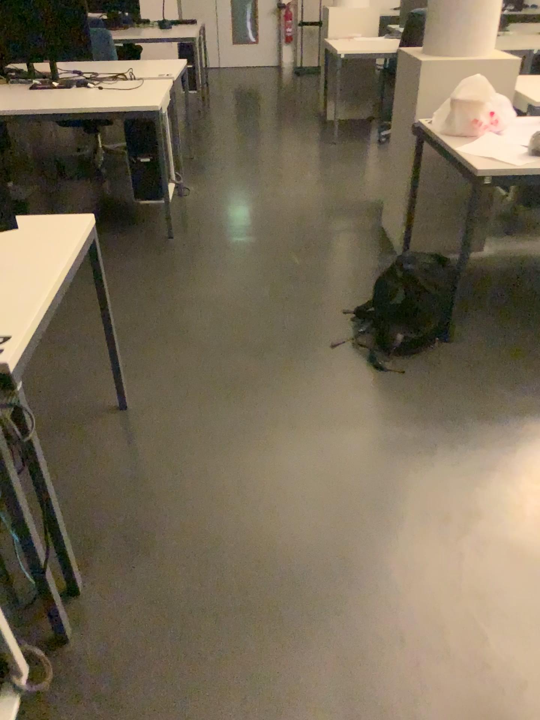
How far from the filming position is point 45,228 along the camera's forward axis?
1.70m

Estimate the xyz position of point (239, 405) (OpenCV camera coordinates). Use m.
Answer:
(-0.11, 0.19, 2.21)

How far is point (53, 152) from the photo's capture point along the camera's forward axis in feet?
14.5

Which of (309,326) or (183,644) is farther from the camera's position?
(309,326)

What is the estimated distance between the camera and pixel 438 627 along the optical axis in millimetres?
1464

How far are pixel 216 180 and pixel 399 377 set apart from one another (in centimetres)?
267

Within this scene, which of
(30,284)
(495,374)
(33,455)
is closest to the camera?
(33,455)

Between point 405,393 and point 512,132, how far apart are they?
4.15ft

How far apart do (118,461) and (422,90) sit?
7.13 ft

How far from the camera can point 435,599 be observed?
153 centimetres

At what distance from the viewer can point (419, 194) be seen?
2975 millimetres

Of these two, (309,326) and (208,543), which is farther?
(309,326)

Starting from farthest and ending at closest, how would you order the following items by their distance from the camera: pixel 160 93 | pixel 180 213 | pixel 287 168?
pixel 287 168 → pixel 180 213 → pixel 160 93

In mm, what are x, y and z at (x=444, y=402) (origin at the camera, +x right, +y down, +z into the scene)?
(645, 184, 2199)

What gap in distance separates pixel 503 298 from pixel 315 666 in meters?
2.04

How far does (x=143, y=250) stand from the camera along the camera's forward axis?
134 inches

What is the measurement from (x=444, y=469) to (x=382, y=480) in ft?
0.69

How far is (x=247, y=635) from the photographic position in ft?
4.77

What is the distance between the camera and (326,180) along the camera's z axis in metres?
4.38

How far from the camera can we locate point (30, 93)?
340cm

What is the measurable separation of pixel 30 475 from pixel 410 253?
7.94ft

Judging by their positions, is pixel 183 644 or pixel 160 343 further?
pixel 160 343

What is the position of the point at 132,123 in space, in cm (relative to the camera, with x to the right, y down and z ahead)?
(-78, -131, 342)
